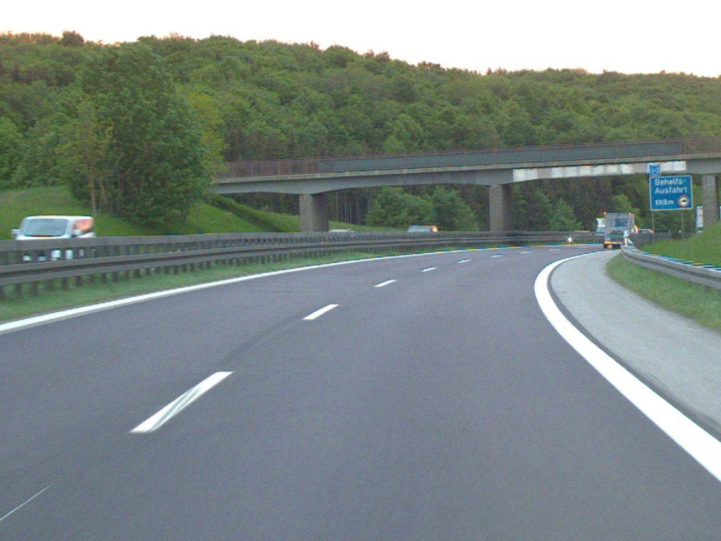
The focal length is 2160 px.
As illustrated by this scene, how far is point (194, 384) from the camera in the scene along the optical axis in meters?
19.6

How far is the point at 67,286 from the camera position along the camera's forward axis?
130 feet

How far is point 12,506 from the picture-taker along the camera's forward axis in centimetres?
1158

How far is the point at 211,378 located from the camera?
20.6m

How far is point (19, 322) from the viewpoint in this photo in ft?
98.2

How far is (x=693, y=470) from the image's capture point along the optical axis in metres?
13.3
